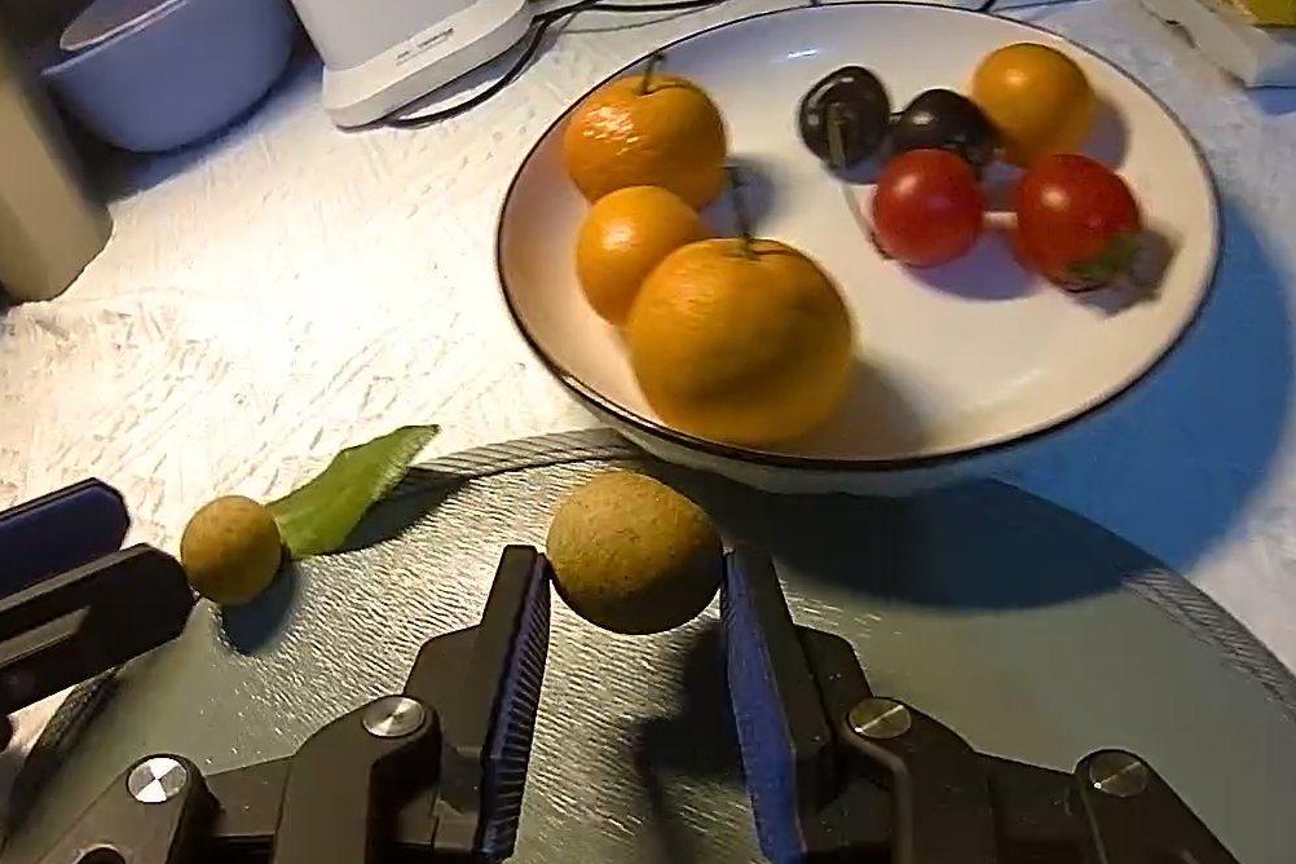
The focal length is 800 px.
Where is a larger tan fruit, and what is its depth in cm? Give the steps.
Position in the image: (634, 565)
Edges: (555, 510), (710, 601)
Span in pixels = sqrt((710 - 555)**2 + (601 - 510)**2) = 180 px
Actual span ~ 2.7 cm
Depth = focal length * actual span / span in pixels = 800 * 2.7 / 180 = 12.0 cm
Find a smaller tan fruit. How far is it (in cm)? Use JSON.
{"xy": [230, 549], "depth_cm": 15.5}
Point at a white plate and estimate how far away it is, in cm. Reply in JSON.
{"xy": [1146, 339], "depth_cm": 13.4}
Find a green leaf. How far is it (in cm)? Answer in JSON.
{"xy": [353, 503], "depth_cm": 17.2}
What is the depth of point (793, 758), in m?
0.072
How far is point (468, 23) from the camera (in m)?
0.323
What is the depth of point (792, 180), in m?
0.218
